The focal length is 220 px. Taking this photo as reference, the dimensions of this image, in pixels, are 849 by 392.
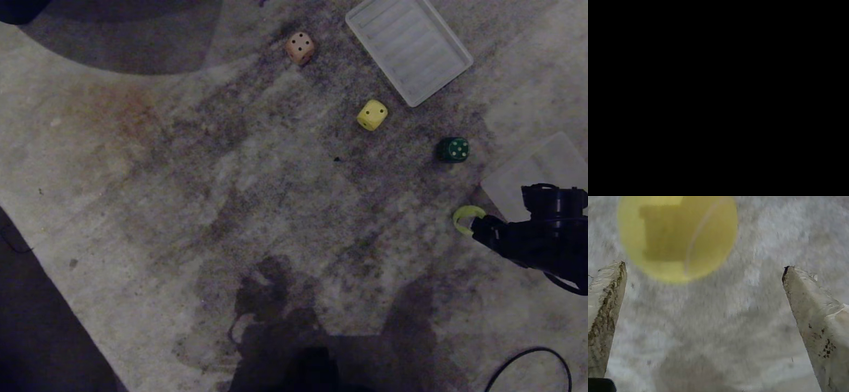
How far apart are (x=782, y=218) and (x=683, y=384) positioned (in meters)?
0.24

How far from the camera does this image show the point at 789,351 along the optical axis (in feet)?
0.88

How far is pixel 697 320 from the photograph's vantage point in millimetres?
222

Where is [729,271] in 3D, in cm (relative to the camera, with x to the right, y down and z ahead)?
(0.9, -1.9, 18.8)

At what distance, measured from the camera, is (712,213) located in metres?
0.10

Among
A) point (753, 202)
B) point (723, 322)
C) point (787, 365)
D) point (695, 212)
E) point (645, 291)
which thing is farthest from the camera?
point (787, 365)

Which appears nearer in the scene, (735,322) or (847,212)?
(847,212)

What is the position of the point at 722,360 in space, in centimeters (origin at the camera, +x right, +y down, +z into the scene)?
(0.4, 7.8, 26.9)

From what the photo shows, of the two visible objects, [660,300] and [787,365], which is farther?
[787,365]

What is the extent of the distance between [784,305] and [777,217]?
0.09m

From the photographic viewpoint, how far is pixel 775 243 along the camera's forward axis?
0.579ft

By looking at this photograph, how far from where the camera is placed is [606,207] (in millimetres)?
142

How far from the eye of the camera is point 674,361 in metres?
0.26

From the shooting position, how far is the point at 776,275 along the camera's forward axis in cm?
19.6

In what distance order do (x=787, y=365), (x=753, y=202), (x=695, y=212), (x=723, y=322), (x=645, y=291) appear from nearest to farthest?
(x=695, y=212), (x=753, y=202), (x=645, y=291), (x=723, y=322), (x=787, y=365)

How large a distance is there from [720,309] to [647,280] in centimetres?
7.4

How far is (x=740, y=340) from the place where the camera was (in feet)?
0.81

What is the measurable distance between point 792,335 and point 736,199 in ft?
0.53

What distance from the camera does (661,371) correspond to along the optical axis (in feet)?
0.90

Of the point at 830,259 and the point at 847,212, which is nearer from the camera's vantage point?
the point at 847,212

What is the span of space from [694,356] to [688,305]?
0.262 ft

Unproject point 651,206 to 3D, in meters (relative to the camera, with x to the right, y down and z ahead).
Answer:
(-0.030, -0.039, 0.096)

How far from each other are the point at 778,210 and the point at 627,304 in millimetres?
147
